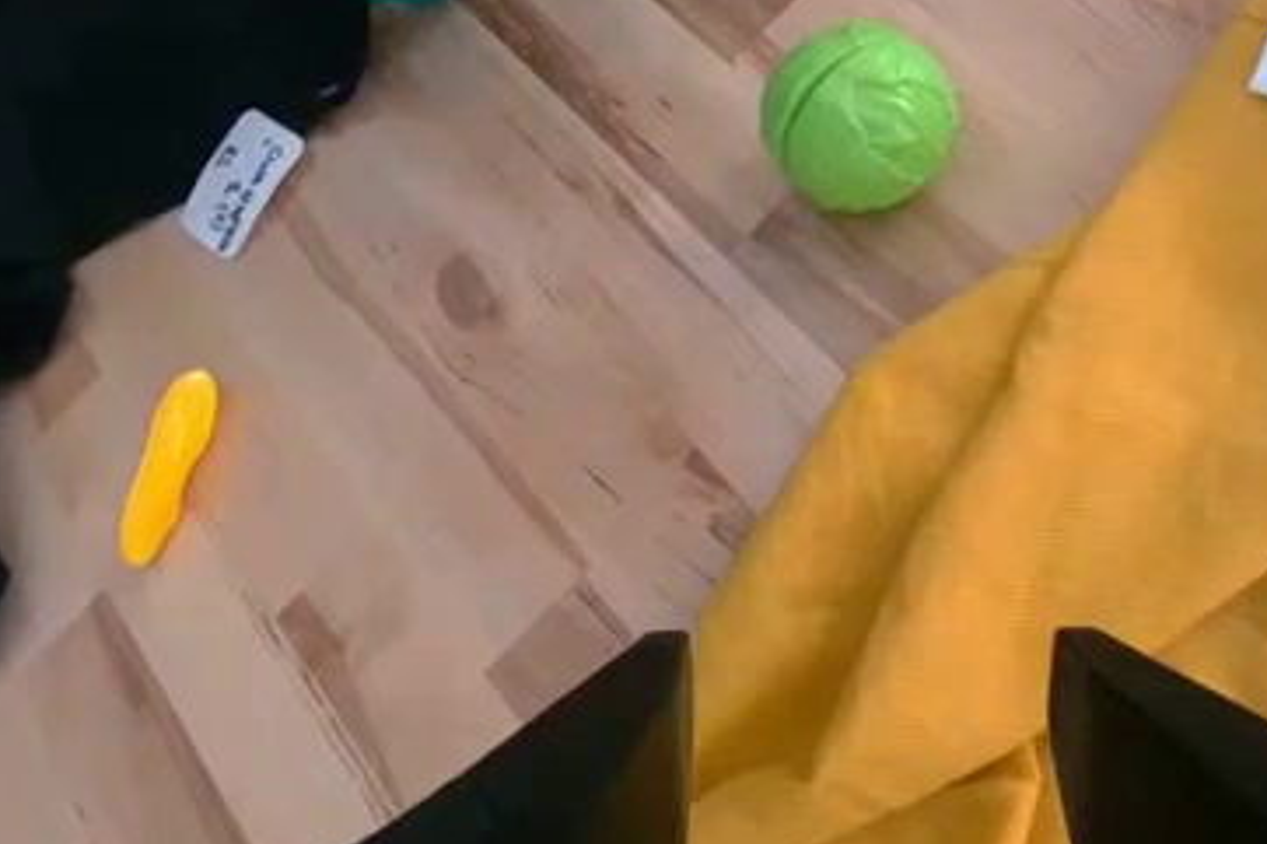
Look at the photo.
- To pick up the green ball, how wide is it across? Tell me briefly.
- 47 millimeters or so.
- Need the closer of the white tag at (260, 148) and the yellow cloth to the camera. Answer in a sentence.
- The yellow cloth is closest.
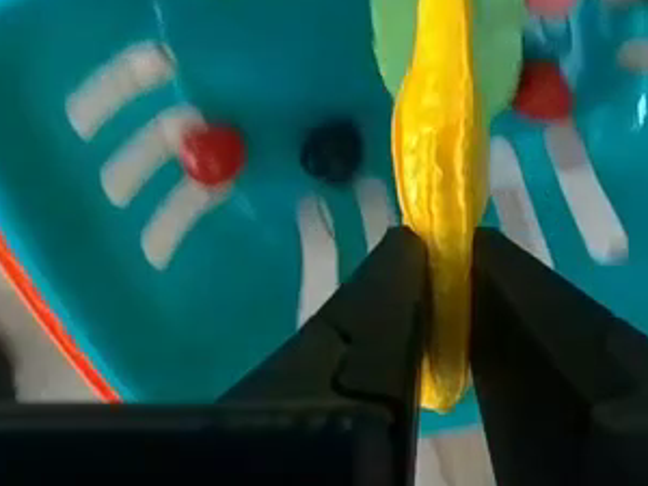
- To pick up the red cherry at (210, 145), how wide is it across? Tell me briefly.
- 24 millimeters or so.
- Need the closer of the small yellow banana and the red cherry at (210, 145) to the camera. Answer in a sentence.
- The small yellow banana is closest.
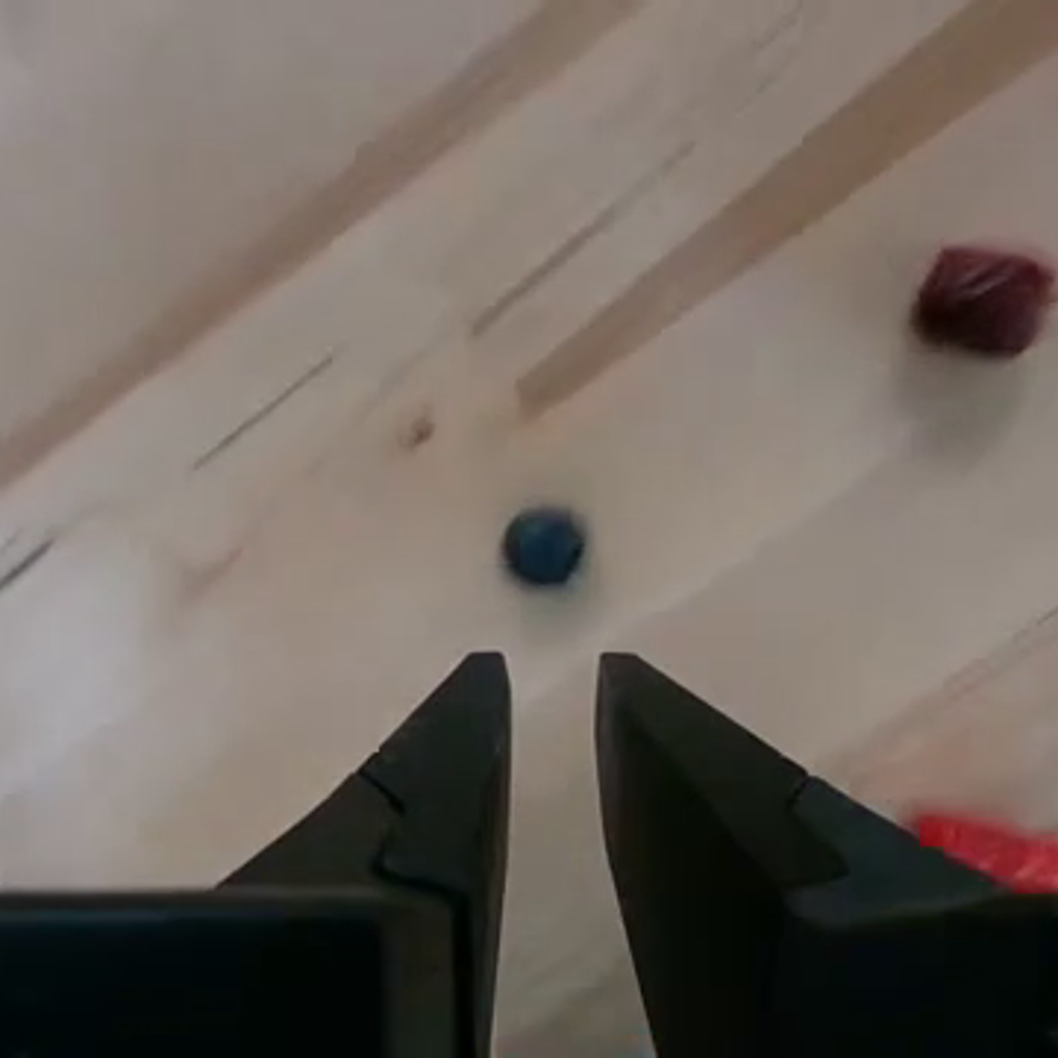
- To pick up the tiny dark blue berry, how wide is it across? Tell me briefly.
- 13 millimeters or so.
